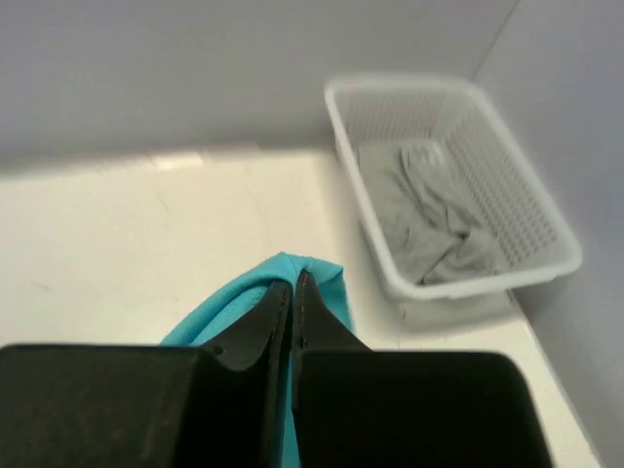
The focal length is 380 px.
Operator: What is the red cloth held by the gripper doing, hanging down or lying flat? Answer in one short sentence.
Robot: The cloth in the gripper is turquoise, not red, and it is hanging down.
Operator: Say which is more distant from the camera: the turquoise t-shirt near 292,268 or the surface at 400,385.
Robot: turquoise t-shirt near 292,268
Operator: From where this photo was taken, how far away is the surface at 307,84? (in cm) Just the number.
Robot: 55.0
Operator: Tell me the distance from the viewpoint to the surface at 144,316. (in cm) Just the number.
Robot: 44.0
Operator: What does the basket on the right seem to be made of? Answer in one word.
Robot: Plastic
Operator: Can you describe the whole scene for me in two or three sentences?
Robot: A black gripper holds a piece of turquoise fabric above a pale tabletop. To the right is a white basket with perforated sides and crumpled grey cloth inside. Plain greyish panels stand behind the table and along its right side.
